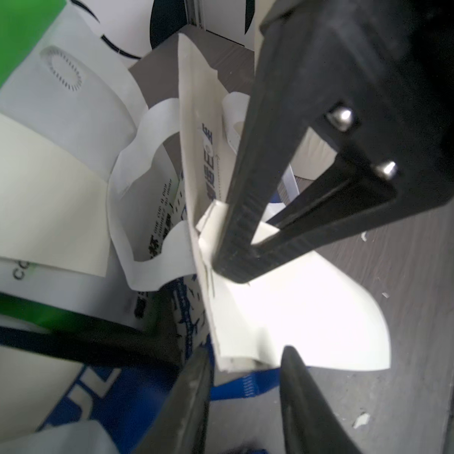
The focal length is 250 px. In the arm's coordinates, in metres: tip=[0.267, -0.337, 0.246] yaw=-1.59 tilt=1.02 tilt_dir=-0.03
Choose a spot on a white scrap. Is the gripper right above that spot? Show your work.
White scrap: at (363, 418)
Where the gripper would land: (240, 362)
Error right in the picture ≈ 0.136 m
Error up in the picture ≈ -0.037 m
Picture right, in the arm's axes = (cos(yaw), sin(yaw)) = (cos(-1.59), sin(-1.59)) = (-0.019, -1.000)
Picture up, in the arm's axes = (-sin(yaw), cos(yaw)) = (1.000, -0.019)
Move = error right × picture right + error up × picture up = 0.136 × (-0.019, -1.000) + (-0.037) × (1.000, -0.019) = (-0.040, -0.135) m
Goal = tip + move = (0.267, -0.337) + (-0.040, -0.135) = (0.227, -0.472) m
Distance to move = √((-0.040)² + (-0.135)²) = 0.141 m
Lined up (within 0.02 m)? 0.141 ≥ 0.02, so no
